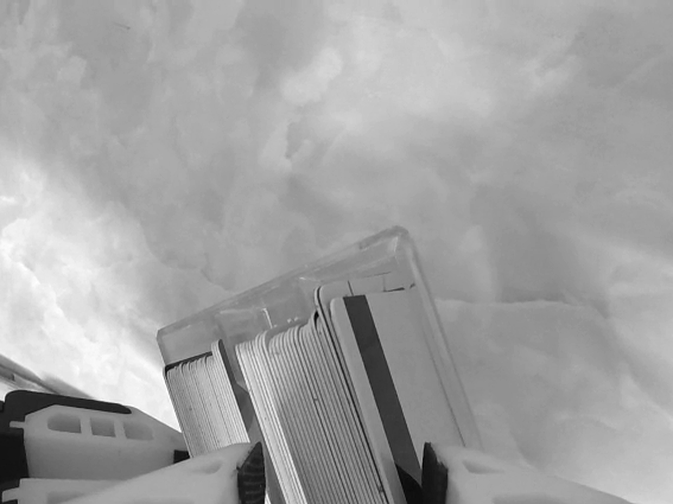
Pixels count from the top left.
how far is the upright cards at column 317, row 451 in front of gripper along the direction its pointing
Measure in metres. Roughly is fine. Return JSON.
{"value_m": 0.01}
